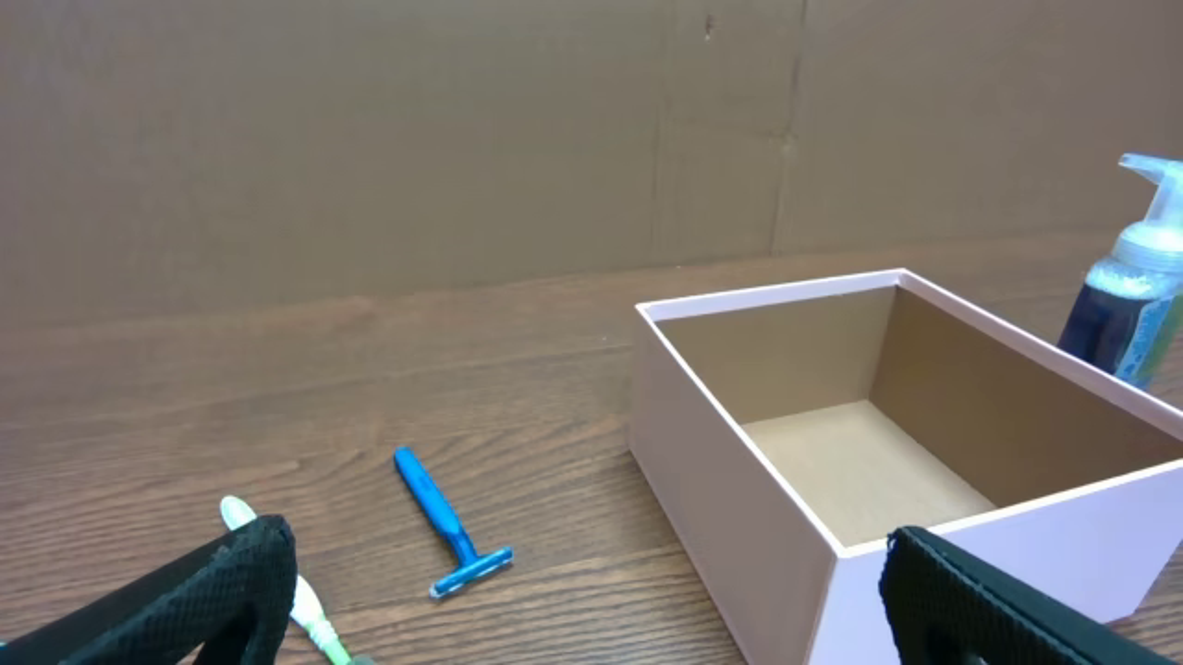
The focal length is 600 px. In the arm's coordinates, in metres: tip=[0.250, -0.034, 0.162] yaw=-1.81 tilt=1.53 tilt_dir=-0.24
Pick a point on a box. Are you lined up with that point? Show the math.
Box: pixel (856, 412)
Where the gripper would land if lowered vertically: below the image
Offset right in the image ≈ 0.186 m
Offset up in the image ≈ 0.276 m
Image right, in the arm's axes = (cos(yaw), sin(yaw)) = (cos(-1.81), sin(-1.81)) = (-0.237, -0.972)
Image up, in the arm's axes = (-sin(yaw), cos(yaw)) = (0.972, -0.237)
Move = offset right × image right + offset up × image up = 0.186 × (-0.237, -0.972) + 0.276 × (0.972, -0.237) = (0.224, -0.246) m
New position = tip + move = (0.250, -0.034) + (0.224, -0.246) = (0.474, -0.280) m
Distance to move = √(0.224² + (-0.246)²) = 0.333 m
Lined up (within 0.02 m)? 0.333 ≥ 0.02, so no
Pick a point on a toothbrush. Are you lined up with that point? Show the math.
Toothbrush: pixel (235, 510)
Where the gripper would land if lowered vertically: below the image
Offset right in the image ≈ -0.197 m
Offset up in the image ≈ 0.175 m
Image right, in the arm's axes = (cos(yaw), sin(yaw)) = (cos(-1.81), sin(-1.81)) = (-0.237, -0.972)
Image up, in the arm's axes = (-sin(yaw), cos(yaw)) = (0.972, -0.237)
Move = offset right × image right + offset up × image up = -0.197 × (-0.237, -0.972) + 0.175 × (0.972, -0.237) = (0.217, 0.150) m
New position = tip + move = (0.250, -0.034) + (0.217, 0.150) = (0.467, 0.116) m
Distance to move = √(0.217² + 0.150²) = 0.264 m
Lined up (within 0.02 m)? 0.264 ≥ 0.02, so no
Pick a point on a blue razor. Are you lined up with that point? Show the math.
Blue razor: pixel (477, 566)
Where the gripper would land if lowered vertically: below the image
Offset right in the image ≈ -0.055 m
Offset up in the image ≈ 0.137 m
Image right, in the arm's axes = (cos(yaw), sin(yaw)) = (cos(-1.81), sin(-1.81)) = (-0.237, -0.972)
Image up, in the arm's axes = (-sin(yaw), cos(yaw)) = (0.972, -0.237)
Move = offset right × image right + offset up × image up = -0.055 × (-0.237, -0.972) + 0.137 × (0.972, -0.237) = (0.146, 0.021) m
New position = tip + move = (0.250, -0.034) + (0.146, 0.021) = (0.396, -0.013) m
Distance to move = √(0.146² + 0.021²) = 0.148 m
Lined up (within 0.02 m)? 0.148 ≥ 0.02, so no
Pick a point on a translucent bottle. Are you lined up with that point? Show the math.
Translucent bottle: pixel (1128, 311)
Where the gripper would land if lowered vertically: below the image
Offset right in the image ≈ 0.342 m
Offset up in the image ≈ 0.274 m
Image right, in the arm's axes = (cos(yaw), sin(yaw)) = (cos(-1.81), sin(-1.81)) = (-0.237, -0.972)
Image up, in the arm's axes = (-sin(yaw), cos(yaw)) = (0.972, -0.237)
Move = offset right × image right + offset up × image up = 0.342 × (-0.237, -0.972) + 0.274 × (0.972, -0.237) = (0.185, -0.397) m
New position = tip + move = (0.250, -0.034) + (0.185, -0.397) = (0.435, -0.431) m
Distance to move = √(0.185² + (-0.397)²) = 0.438 m
Lined up (within 0.02 m)? 0.438 ≥ 0.02, so no
